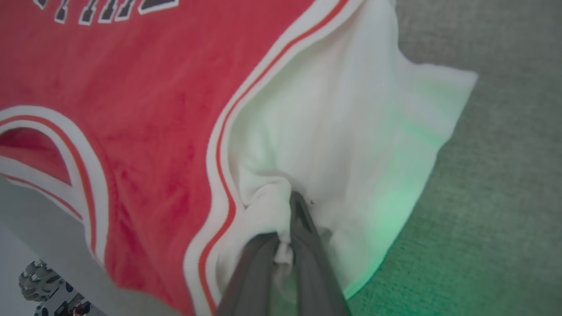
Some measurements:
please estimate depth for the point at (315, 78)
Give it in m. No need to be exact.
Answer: 0.10 meters.
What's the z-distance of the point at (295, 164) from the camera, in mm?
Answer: 103 millimeters.
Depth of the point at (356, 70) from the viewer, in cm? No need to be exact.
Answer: 9 centimeters.
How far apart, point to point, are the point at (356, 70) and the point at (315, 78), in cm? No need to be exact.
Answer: 2 centimeters.
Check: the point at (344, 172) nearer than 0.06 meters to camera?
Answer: No.
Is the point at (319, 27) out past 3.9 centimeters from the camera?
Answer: Yes.
